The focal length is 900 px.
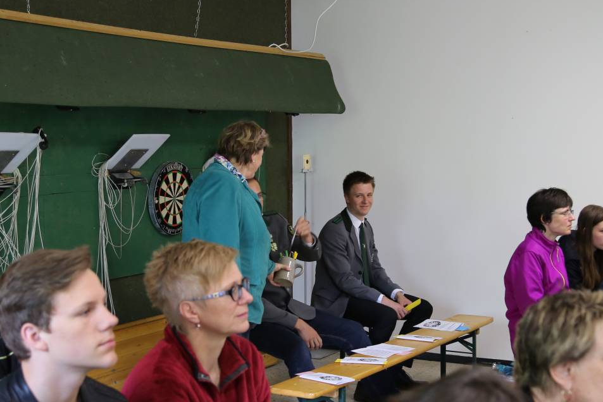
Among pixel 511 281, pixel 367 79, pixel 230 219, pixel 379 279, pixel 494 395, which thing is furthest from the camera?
pixel 367 79

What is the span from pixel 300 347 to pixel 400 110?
8.50 ft

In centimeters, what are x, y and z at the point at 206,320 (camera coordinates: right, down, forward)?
(-25, 31, 237)

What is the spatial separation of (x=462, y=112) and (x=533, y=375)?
469 cm

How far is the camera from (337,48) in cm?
705

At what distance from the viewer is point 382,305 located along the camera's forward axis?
5647 mm

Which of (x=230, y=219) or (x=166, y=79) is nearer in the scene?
(x=230, y=219)

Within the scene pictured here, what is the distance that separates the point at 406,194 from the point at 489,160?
2.33 ft

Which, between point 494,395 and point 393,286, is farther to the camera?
point 393,286

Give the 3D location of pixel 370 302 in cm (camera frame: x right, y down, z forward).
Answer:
(44, 64, 569)

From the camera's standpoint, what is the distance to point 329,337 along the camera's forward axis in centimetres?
524

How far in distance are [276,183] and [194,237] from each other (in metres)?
2.75

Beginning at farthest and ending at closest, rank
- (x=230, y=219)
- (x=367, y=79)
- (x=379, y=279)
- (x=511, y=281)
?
(x=367, y=79), (x=379, y=279), (x=511, y=281), (x=230, y=219)

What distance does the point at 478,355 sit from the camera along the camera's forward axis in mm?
6614

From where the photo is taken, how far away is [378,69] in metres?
6.90

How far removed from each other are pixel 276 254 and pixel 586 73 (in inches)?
104

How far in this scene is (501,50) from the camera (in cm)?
644

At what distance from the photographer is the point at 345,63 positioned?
23.1 ft

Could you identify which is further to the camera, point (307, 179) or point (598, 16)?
point (307, 179)

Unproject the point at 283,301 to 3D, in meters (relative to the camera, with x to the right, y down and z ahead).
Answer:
(-0.10, 0.57, 5.10)

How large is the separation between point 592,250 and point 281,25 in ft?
10.6

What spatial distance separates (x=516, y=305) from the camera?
4989 mm

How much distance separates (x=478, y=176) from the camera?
259 inches
